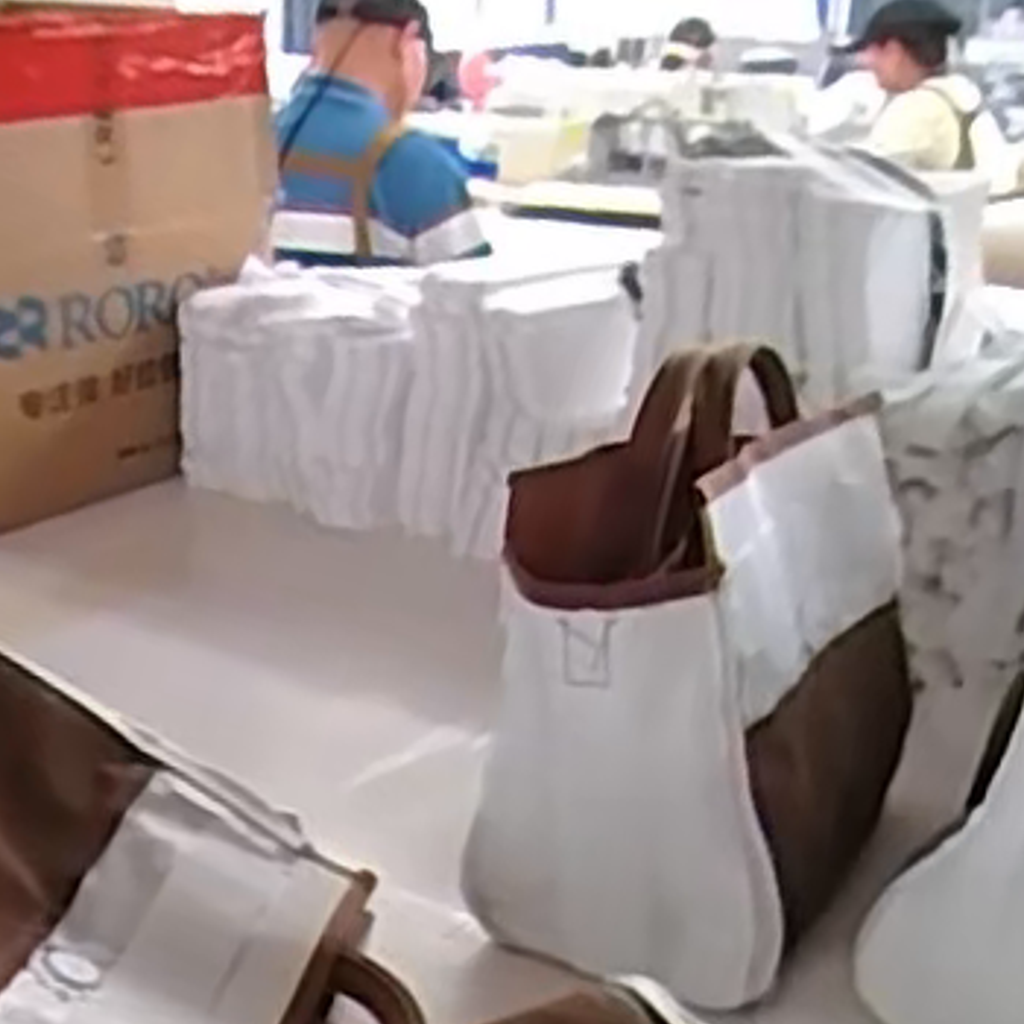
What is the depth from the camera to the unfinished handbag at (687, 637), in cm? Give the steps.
Opposite edges: (765, 346), (683, 1002)
Physical span across the view ≈ 28.4 cm
Span in the image = sqrt((765 - 683)^2 + (1002 - 346)^2) = 661 px
Focal length ≈ 1750 px
Depth = focal length * physical span / span in the image = 1750 * 28.4 / 661 = 75.2 cm
